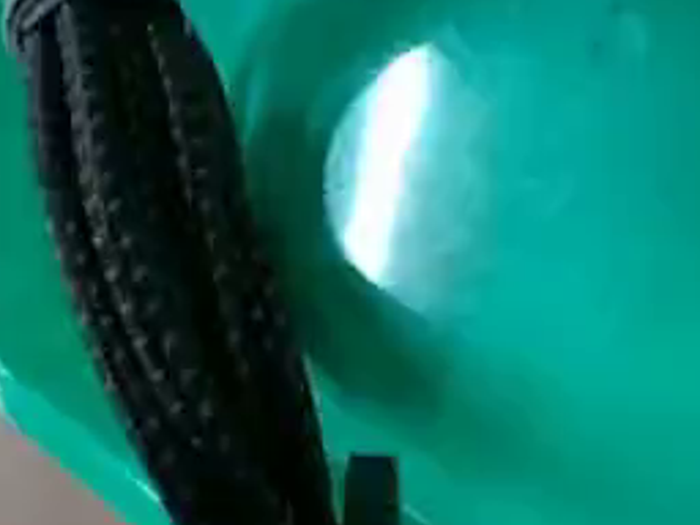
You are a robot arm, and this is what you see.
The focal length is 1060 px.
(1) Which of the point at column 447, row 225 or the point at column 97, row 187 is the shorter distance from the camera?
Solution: point at column 97, row 187
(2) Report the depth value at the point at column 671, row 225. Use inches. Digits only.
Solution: 6.9
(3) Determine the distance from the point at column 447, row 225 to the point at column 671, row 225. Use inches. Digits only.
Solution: 1.8
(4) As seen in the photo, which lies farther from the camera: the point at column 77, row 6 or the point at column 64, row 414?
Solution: point at column 64, row 414
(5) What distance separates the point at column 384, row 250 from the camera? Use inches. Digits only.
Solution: 8.6
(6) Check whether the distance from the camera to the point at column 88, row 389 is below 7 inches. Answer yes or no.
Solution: No.
